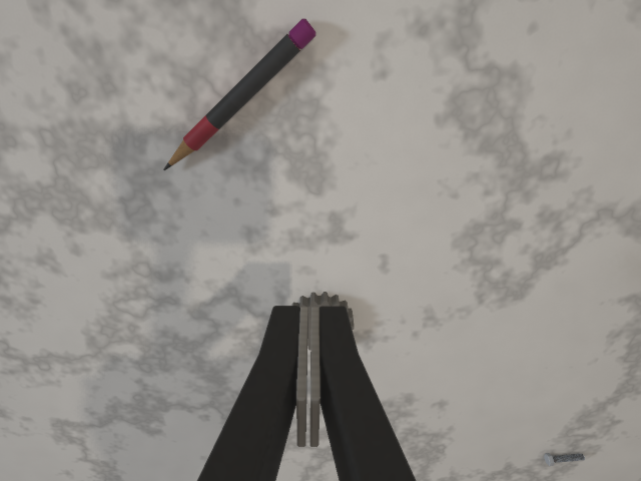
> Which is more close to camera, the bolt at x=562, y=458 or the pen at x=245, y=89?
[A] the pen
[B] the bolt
A
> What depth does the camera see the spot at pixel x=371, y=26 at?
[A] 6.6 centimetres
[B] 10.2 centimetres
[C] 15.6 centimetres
C
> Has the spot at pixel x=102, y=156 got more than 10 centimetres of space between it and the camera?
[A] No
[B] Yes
B
